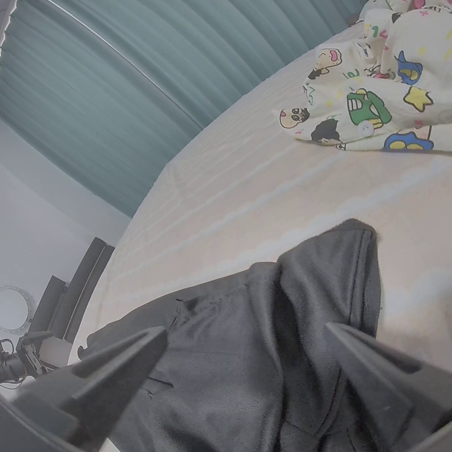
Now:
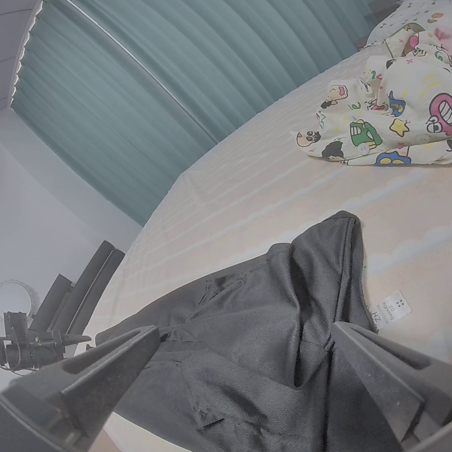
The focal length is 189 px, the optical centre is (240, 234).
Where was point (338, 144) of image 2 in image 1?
[332, 123]
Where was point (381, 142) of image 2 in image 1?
[390, 119]
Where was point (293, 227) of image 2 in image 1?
[276, 236]
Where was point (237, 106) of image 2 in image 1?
[224, 90]
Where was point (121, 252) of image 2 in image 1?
[112, 248]
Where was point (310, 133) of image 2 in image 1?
[295, 110]
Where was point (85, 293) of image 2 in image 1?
[79, 293]
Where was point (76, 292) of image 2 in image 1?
[71, 292]
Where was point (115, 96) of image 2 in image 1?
[95, 88]
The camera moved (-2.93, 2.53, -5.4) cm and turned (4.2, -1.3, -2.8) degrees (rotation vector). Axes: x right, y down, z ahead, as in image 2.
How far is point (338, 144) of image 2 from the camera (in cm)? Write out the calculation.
Match in image 1: (332, 123)
Lens distortion: too large to triangulate
Depth by eye ≈ 23.2 cm
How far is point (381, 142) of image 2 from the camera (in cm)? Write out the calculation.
Match in image 1: (390, 119)
Lens distortion: too large to triangulate
Depth by eye ≈ 18.3 cm
